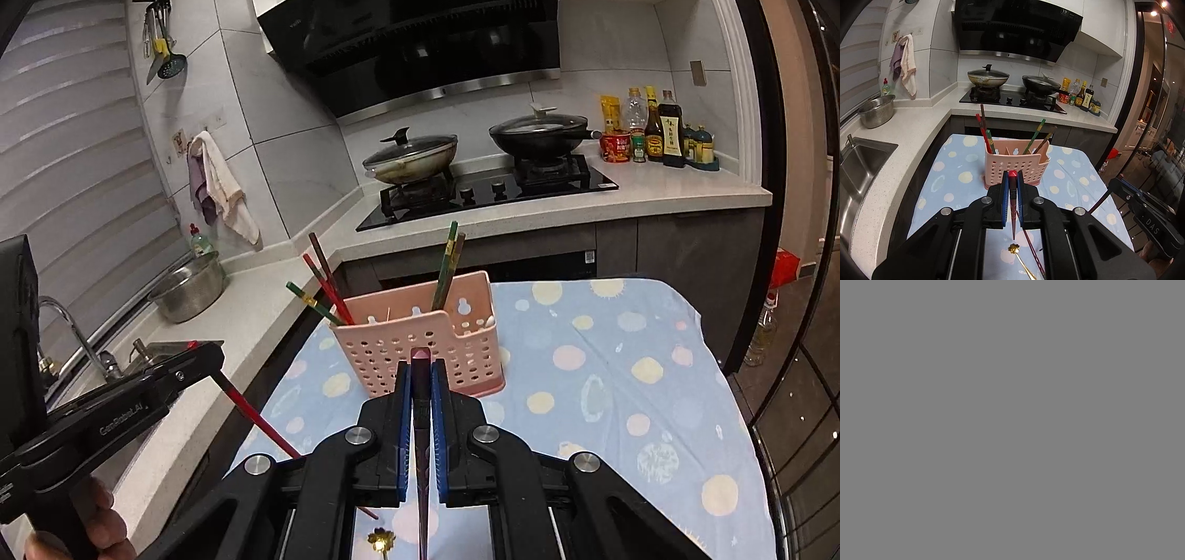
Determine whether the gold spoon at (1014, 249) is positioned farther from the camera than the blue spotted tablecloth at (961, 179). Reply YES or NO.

NO.

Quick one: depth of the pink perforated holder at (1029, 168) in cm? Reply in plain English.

Relative to the camera, the pink perforated holder at (1029, 168) sits at a depth of 35.6 cm.

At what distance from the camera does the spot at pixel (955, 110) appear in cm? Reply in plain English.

Measured from the camera, the spot at pixel (955, 110) is 70.2 cm away.

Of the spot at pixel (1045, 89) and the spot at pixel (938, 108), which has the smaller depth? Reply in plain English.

Comparing how far the spot at pixel (1045, 89) and the spot at pixel (938, 108) are from the camera, the nearer is the spot at pixel (938, 108).

